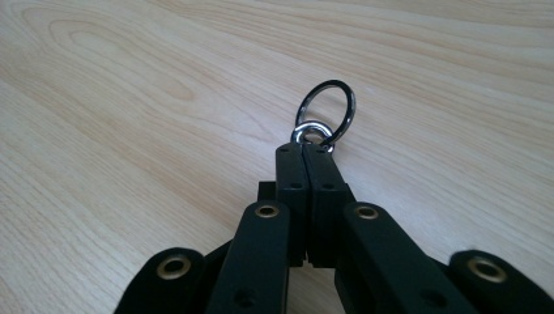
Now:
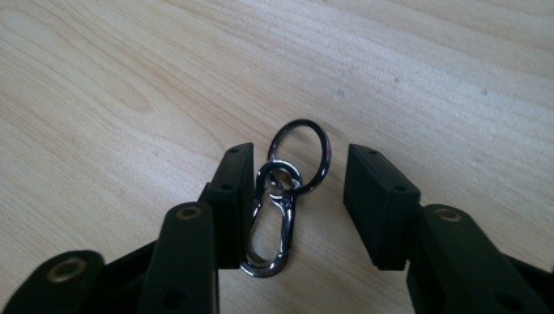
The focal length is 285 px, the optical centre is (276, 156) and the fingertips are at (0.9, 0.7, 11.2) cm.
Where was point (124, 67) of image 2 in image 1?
[176, 69]
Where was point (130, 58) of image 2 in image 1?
[182, 63]
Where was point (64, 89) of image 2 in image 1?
[114, 84]
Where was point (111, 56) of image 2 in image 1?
[165, 62]
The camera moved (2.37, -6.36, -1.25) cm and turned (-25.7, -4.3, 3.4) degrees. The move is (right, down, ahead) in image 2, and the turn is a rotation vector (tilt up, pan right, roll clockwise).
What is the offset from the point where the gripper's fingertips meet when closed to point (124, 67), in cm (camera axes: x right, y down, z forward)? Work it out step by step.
Match in image 1: (176, 69)
Lens distortion: small
Corrected for the turn = (176, 69) rotated by (25.7, 4.3, -3.4) degrees = (164, -93)
Shift in y = -93 - 67 = -160 px
Pixels from centre = -93 - 156 = -249 px
Depth = (focal length * move down - pixels from centre * move ahead) / shift = (285 * (-6.36) - (-249) * (-1.25)) / (-160) = (-1812.6 - 311.25) / (-160) = -2123.85 / (-160) = 13.3 cm
Right of the camera = (x - centre x) * depth / focal length = (124 - 276) * 13.3 / 285 = -7.1 cm
Down from the camera = (y - centre y) * depth / focal length = (67 - 156) * 13.3 / 285 = -4.2 cm
Offset = (right, down, depth) - fingertips = (-7.1, -4.2, 13.3) - (0.9, 0.7, 11.2) = (-8.0, -4.9, 2.1) cm
Would closing now pinch that exact spot? no
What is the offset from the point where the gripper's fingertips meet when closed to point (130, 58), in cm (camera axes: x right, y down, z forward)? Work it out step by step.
Match in image 1: (182, 63)
Lens distortion: small
Corrected for the turn = (182, 63) rotated by (25.7, 4.3, -3.4) degrees = (170, -103)
Shift in y = -103 - 58 = -161 px
Pixels from centre = -103 - 156 = -259 px
Depth = (focal length * move down - pixels from centre * move ahead) / shift = (285 * (-6.36) - (-259) * (-1.25)) / (-161) = (-1812.6 - 323.75) / (-161) = -2136.35 / (-161) = 13.3 cm
Right of the camera = (x - centre x) * depth / focal length = (130 - 276) * 13.3 / 285 = -6.8 cm
Down from the camera = (y - centre y) * depth / focal length = (58 - 156) * 13.3 / 285 = -4.6 cm
Offset = (right, down, depth) - fingertips = (-6.8, -4.6, 13.3) - (0.9, 0.7, 11.2) = (-7.7, -5.3, 2.1) cm
Would closing now pinch that exact spot? no
